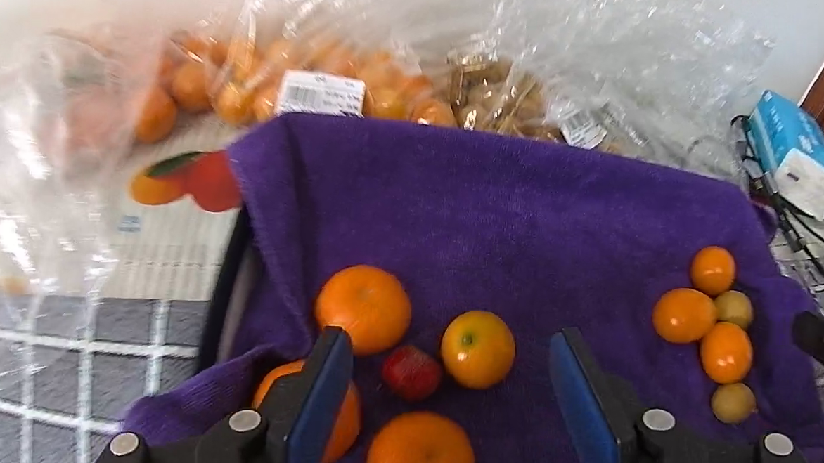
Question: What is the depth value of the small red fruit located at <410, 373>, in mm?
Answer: 169 millimeters

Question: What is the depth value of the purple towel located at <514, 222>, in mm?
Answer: 254 millimeters

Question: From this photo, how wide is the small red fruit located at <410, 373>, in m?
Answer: 0.024 meters

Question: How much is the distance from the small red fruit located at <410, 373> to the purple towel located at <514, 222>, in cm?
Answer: 11.8 centimeters

